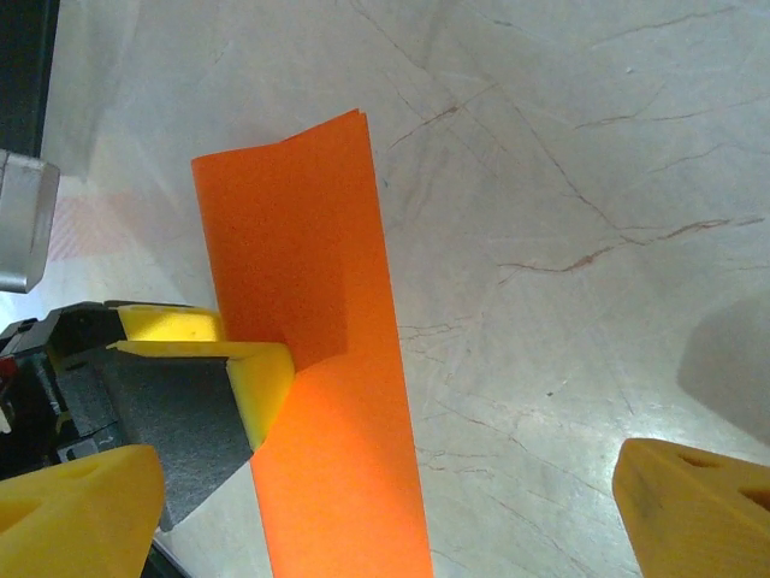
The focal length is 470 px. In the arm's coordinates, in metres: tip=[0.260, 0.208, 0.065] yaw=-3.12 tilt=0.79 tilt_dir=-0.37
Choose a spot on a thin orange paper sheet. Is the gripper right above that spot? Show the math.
Thin orange paper sheet: at (290, 207)
Spot straight below the gripper: (520, 387)
Gap right in the image ~ -0.099 m
Gap up in the image ~ 0.050 m
Image right, in the arm's axes = (cos(yaw), sin(yaw)) = (cos(-3.12), sin(-3.12)) = (-1.000, -0.022)
Image up, in the arm's axes = (-sin(yaw), cos(yaw)) = (0.022, -1.000)
Move = gap right * image right + gap up * image up = -0.099 * (-1.000, -0.022) + 0.050 * (0.022, -1.000) = (0.100, -0.048) m
Goal = tip + move = (0.260, 0.208) + (0.100, -0.048) = (0.360, 0.160) m
Distance to move = sqrt(0.100**2 + (-0.048)**2) = 0.111 m
Lined up (within 0.02 m)? 0.111 >= 0.02, so no
